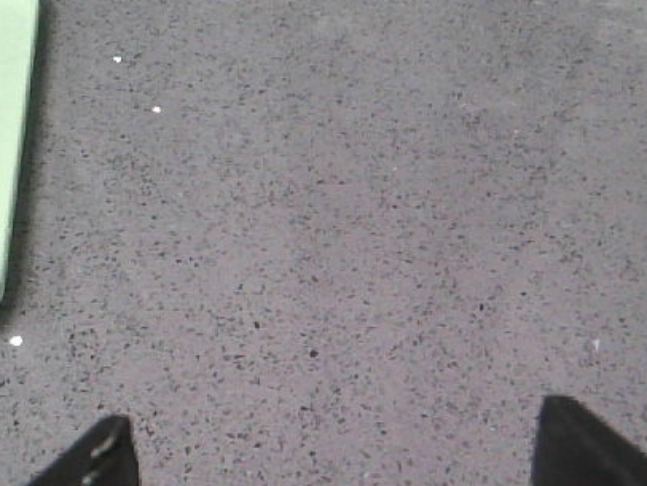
(1) What's the z-distance of the point at column 42, row 341 from the camera? In millimeters, please. Roughly is fine. Leave out the unit.
Solution: 315
(2) Guess how far the point at column 306, row 34 is from the lens. In millimeters, please. Roughly is fine. Leave out the unit.
Solution: 450
(3) By how much does the camera's distance to the point at column 134, row 11 exceed its distance to the point at column 26, row 115? In millimeters, please. Roughly is fine. Leave out the unit.
Solution: 61
(4) How much distance separates the camera from the point at column 72, row 475? In millimeters, please. Roughly is fine. Leave out the unit.
Solution: 93
(5) Estimate how far from the lens the point at column 367, row 2 is. In millimeters, please. Roughly is fine. Leave out the unit.
Solution: 472
(6) The point at column 164, row 74 is how far from the camera? In millimeters, please. Roughly is fine. Leave out the unit.
Solution: 425
(7) how far away is the point at column 72, row 475 from the point at column 306, row 34
In millimeters, please. Roughly is fine. Leave out the unit.
Solution: 387
